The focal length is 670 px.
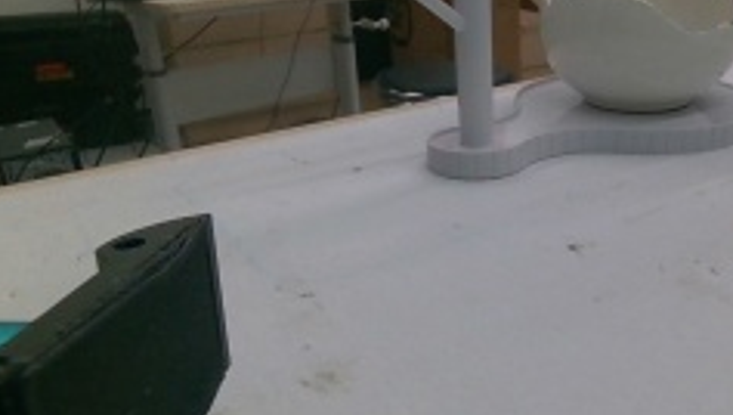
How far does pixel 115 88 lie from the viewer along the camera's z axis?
224.0cm

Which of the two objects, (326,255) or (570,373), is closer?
(570,373)

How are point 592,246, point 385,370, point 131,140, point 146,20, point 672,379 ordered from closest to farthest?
point 672,379
point 385,370
point 592,246
point 146,20
point 131,140

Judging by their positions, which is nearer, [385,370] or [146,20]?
[385,370]

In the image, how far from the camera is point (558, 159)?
1.286 feet

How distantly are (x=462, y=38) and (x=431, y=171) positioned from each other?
0.254ft

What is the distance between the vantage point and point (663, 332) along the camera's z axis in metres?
0.222

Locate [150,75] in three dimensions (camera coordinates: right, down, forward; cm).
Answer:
(-54.1, -33.5, 182.4)

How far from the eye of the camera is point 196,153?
1.482 ft

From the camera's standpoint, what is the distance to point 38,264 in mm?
320

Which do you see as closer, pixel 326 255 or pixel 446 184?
pixel 326 255

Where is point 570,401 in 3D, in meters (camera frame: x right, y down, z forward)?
(0.062, 0.059, 0.197)

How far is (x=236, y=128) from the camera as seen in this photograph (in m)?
1.971

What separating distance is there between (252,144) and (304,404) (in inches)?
10.92

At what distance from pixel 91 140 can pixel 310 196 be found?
7.067 feet

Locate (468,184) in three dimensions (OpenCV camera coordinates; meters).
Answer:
(0.057, -0.013, 0.366)

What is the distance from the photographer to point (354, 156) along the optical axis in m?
0.424

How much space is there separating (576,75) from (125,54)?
199.4cm

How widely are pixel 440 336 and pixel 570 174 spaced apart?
0.555 ft

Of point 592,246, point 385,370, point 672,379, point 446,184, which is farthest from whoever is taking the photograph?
point 446,184

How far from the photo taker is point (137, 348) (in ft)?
0.240

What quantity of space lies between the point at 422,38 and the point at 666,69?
192.6 cm

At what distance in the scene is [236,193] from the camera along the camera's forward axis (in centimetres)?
38.0
